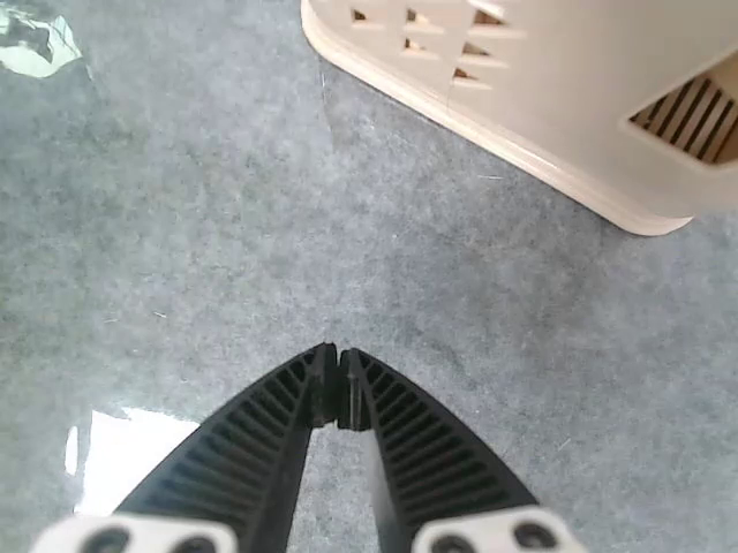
Query: camera to the surface at (218,421) distance pls
A rough figure will do. Reply in plain English.
Result: The camera is separated from the surface at (218,421) by 10 centimetres.
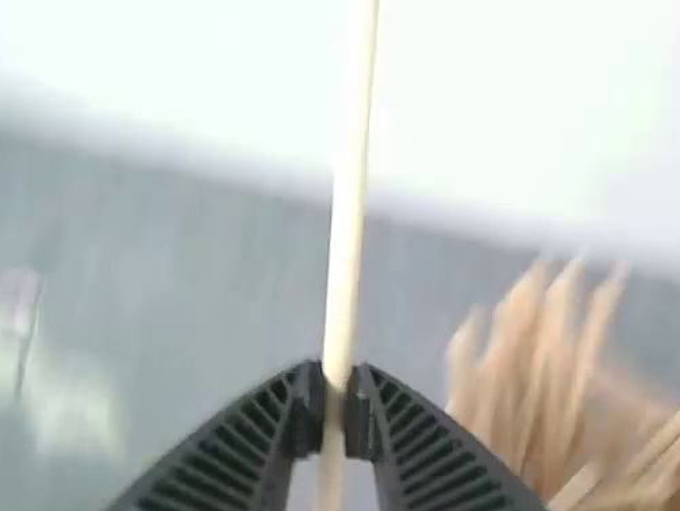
Query: camera to the surface at (20,84) distance pls
A rough figure will do. Reply in plain English.
Result: The camera is separated from the surface at (20,84) by 55 centimetres.
